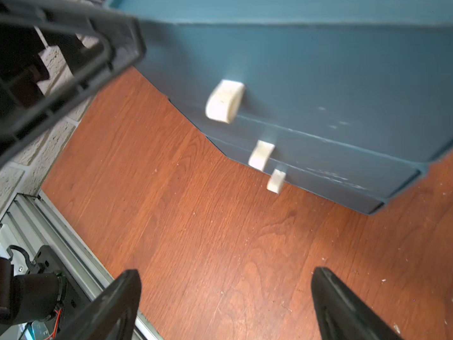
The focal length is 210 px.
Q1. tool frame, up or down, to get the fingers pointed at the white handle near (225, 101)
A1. up

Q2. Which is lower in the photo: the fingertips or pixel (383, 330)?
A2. pixel (383, 330)

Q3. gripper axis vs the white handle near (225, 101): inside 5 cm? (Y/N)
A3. N

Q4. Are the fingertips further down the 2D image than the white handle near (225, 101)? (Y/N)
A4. Y

